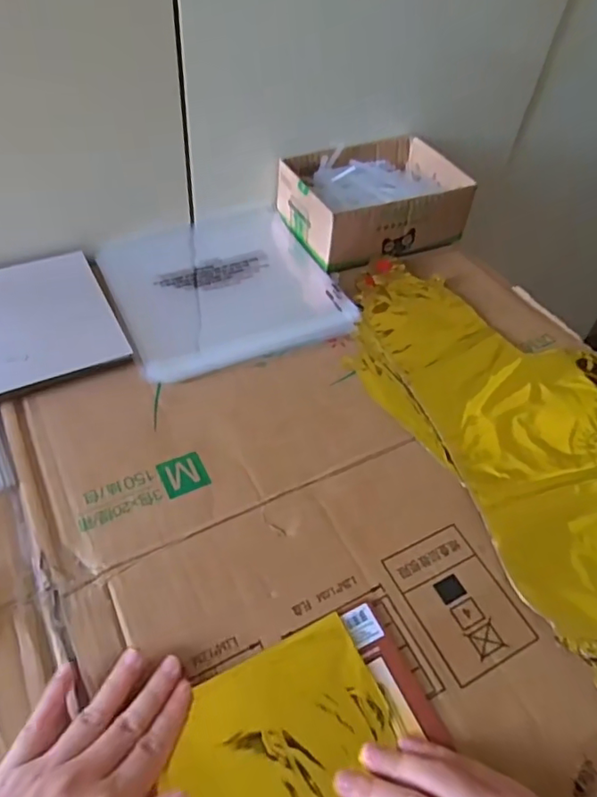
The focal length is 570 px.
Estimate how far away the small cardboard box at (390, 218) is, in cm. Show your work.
Opposite edges: (284, 223), (474, 181)
True size ~ 21.9 cm
Size in the image = sqrt((474 - 284)**2 + (223 - 181)**2) = 195 px
Distance from the camera = focal length * true size / size in the image = 570 * 21.9 / 195 = 64.0 cm
